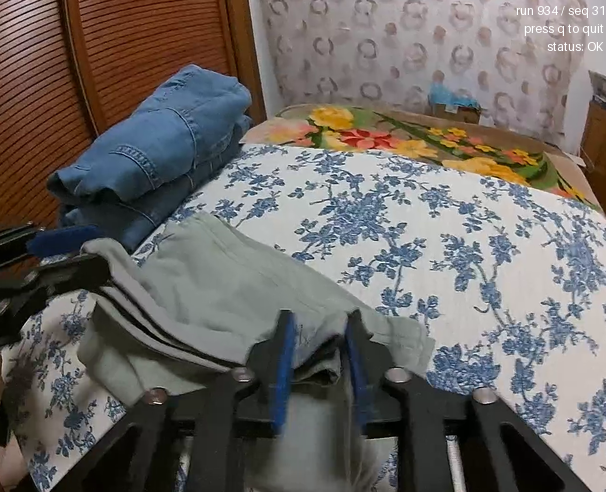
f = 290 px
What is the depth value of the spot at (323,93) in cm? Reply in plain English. Looking through the camera, the spot at (323,93) is about 188.6 centimeters away.
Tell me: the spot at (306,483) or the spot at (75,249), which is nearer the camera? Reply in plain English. Of the spot at (306,483) and the spot at (75,249), nearest the camera position is the spot at (306,483).
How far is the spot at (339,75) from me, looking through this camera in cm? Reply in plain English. The spot at (339,75) has a depth from the camera of 174.8 centimeters.
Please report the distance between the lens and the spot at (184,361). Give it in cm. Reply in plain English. The z-distance from the camera to the spot at (184,361) is 12.8 centimeters.
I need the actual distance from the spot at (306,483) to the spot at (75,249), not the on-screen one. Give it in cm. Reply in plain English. The spot at (306,483) and the spot at (75,249) sit about 19.3 centimeters from each other.
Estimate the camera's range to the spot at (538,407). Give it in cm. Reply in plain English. Along the camera's viewing axis, the spot at (538,407) is 10.4 centimeters out.
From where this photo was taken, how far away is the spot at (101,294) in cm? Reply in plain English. The image puts the spot at (101,294) at a depth of 13.1 centimeters.
